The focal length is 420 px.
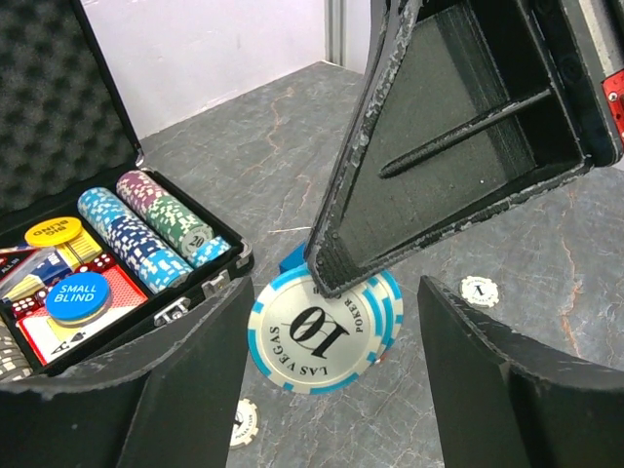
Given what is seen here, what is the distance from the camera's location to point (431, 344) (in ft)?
0.43

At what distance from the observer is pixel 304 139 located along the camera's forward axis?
0.62 m

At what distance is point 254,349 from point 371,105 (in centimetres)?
7.5

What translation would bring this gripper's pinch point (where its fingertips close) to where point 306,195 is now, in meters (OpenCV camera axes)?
(-0.015, -0.067, 0.382)

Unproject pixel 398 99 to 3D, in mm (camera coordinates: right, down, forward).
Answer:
(24, -37, 115)

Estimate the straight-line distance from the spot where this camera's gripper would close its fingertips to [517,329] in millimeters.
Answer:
300

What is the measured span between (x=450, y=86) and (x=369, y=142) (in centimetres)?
2.9

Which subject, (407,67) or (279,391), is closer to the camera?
(407,67)

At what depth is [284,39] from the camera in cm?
74.8

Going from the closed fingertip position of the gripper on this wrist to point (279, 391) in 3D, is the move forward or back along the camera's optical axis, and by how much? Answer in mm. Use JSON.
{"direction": "forward", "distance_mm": 200}

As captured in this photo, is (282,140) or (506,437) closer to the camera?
(506,437)

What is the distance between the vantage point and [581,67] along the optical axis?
9.8cm

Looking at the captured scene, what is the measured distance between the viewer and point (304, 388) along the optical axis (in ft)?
0.42

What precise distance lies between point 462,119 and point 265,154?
0.50 m

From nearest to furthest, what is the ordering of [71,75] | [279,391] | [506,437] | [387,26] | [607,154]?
[506,437]
[607,154]
[387,26]
[279,391]
[71,75]

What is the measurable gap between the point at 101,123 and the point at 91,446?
0.50m

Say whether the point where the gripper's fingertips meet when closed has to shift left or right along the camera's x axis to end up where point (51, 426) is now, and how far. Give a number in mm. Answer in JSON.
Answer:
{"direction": "left", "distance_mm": 39}

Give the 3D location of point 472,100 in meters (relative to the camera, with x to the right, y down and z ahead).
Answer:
(0.046, -0.038, 0.117)

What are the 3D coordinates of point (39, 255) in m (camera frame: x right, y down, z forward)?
(-0.263, 0.021, 0.426)

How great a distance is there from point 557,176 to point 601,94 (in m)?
0.02

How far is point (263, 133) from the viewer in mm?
643

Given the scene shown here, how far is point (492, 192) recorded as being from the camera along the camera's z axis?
11.9cm

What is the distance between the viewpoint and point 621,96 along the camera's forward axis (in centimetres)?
9.9

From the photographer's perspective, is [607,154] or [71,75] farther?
[71,75]

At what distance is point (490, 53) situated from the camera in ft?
0.38

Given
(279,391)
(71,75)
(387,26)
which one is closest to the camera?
(387,26)

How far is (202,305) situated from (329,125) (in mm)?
571
